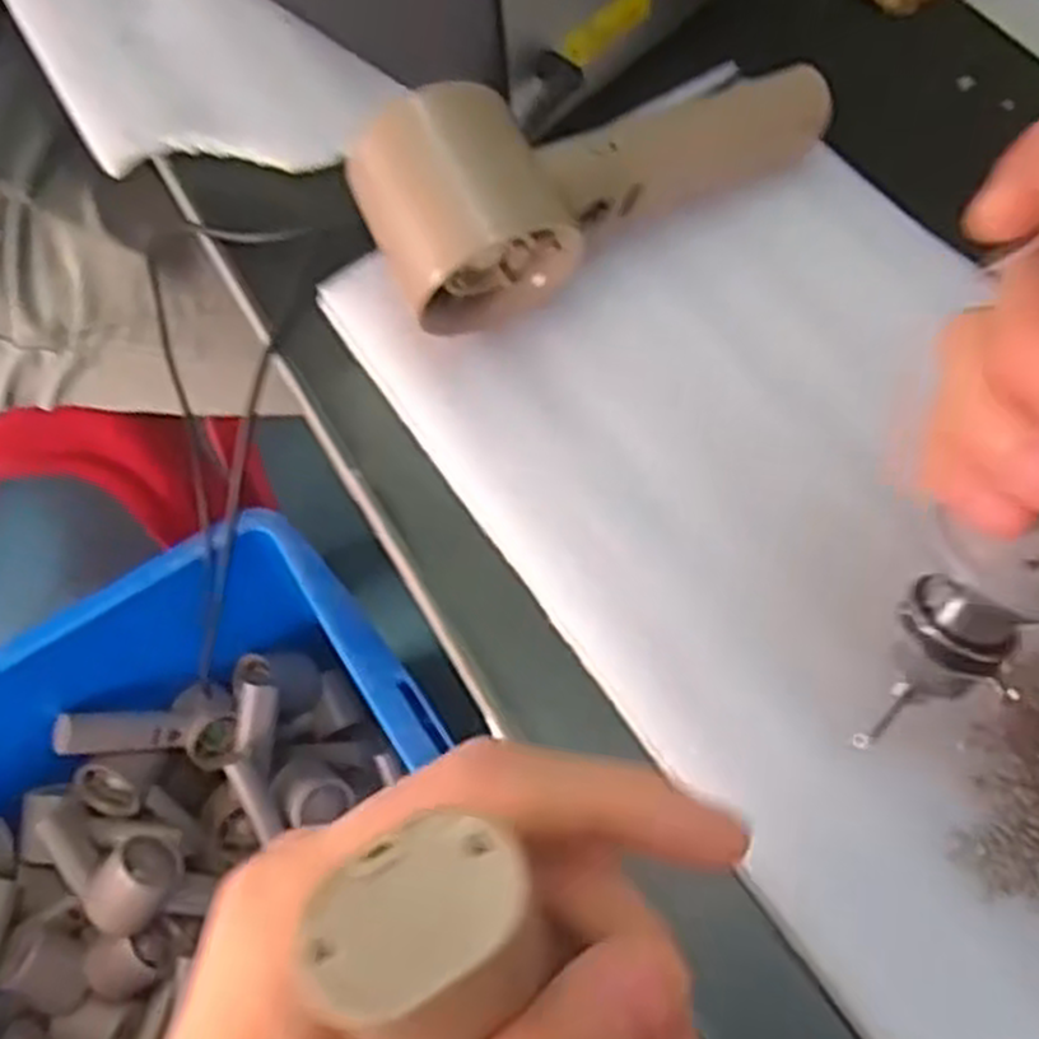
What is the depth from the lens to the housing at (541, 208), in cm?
33.3
